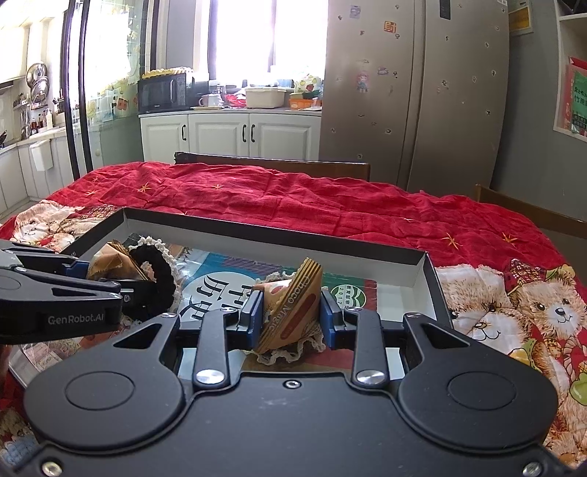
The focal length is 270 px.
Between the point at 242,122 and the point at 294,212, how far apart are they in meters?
1.447

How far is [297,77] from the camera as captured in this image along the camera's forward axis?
1.717 metres

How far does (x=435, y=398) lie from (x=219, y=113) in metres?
1.809

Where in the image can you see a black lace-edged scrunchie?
(157, 271)

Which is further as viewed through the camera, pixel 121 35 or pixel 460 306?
pixel 121 35

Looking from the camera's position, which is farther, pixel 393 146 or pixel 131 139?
pixel 131 139

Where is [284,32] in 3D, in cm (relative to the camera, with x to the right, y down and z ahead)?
(-5.2, -148.4, 164.9)

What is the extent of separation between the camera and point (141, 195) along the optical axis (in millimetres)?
386

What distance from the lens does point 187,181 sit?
1.453 feet

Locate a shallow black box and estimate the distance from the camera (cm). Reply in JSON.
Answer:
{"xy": [279, 236], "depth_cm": 24.3}

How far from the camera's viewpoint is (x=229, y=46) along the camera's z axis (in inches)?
70.07

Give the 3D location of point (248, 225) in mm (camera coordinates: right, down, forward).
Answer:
(-39, -5, 246)

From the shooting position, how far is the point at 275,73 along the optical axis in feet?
5.863

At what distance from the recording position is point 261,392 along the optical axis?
0.052 m

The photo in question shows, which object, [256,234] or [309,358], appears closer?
[309,358]

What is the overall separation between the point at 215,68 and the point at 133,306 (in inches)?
88.64

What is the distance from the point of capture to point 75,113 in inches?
47.82

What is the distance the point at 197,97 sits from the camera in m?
1.709

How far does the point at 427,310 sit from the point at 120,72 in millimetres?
2313
